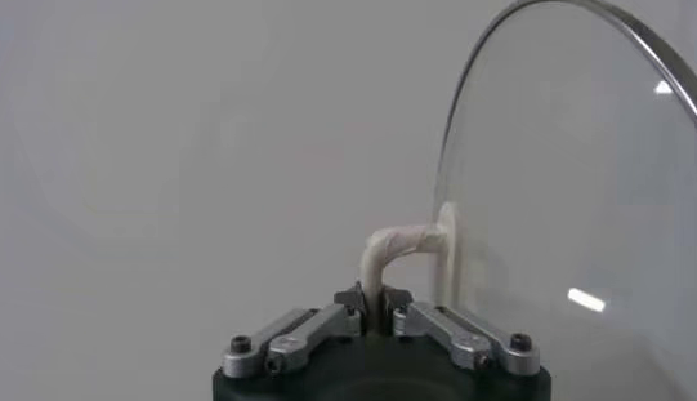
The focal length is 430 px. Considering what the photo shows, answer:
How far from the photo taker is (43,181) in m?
0.642

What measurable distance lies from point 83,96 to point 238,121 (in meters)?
0.244

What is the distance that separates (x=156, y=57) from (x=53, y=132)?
0.659 feet

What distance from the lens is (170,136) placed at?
1.986 ft

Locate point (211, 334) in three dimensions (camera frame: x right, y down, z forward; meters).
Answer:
(-0.209, 0.204, 0.647)

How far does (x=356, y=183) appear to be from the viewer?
568 millimetres

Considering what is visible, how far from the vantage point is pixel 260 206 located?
59.8 cm

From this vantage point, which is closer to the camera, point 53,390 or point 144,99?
point 144,99

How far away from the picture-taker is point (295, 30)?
0.551 m

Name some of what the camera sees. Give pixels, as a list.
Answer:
- glass cover (603, 217)
- handle (402, 248)

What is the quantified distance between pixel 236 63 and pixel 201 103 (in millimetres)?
75

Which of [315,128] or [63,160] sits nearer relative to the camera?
[315,128]

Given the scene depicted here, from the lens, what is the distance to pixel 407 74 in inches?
21.02

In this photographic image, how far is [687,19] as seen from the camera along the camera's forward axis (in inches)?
19.53

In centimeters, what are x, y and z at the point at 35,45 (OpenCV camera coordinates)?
(-45.9, -22.6, 61.0)

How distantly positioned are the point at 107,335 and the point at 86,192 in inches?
9.14

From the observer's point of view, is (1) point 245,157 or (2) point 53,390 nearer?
(1) point 245,157

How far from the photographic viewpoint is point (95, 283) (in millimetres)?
663
